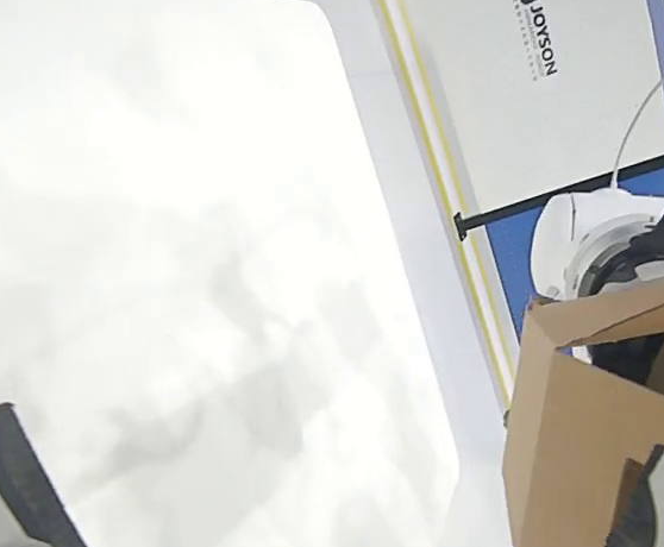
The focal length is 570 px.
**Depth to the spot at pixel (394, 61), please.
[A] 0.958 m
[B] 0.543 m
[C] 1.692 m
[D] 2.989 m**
D

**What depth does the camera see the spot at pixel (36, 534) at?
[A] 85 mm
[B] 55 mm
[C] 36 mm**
A

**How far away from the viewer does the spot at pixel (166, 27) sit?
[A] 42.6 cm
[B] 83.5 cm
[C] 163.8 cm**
A

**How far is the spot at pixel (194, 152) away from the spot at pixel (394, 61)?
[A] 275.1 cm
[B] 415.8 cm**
A

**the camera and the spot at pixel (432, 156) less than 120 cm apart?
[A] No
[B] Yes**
A

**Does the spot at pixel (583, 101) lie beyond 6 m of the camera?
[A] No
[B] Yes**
A

